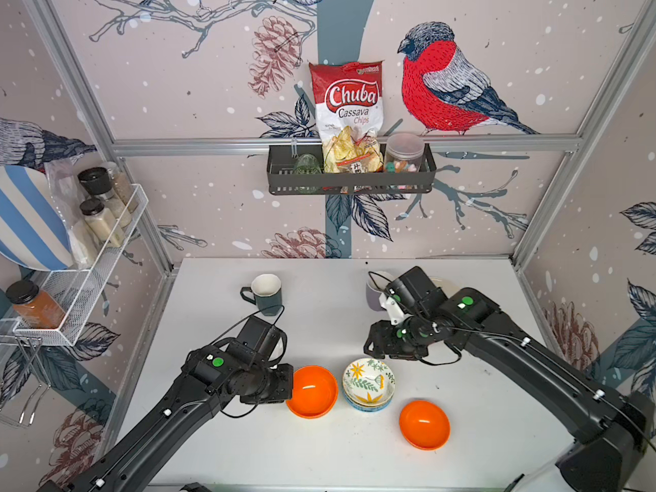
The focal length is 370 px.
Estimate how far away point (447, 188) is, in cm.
110.4
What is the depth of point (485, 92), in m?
0.886
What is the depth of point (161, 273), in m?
1.257
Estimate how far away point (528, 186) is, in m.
1.099
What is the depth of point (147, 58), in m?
0.807
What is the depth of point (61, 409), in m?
0.833
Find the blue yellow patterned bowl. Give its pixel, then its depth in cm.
(364, 407), 83.8 cm
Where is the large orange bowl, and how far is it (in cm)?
(423, 425), 85.2 cm
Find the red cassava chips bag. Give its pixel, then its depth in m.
(348, 94), 0.804 m
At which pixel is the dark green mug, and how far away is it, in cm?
(267, 289), 105.7 cm
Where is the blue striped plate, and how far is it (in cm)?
(17, 210), 67.4 cm
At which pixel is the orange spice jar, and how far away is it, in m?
(33, 308), 0.621 m
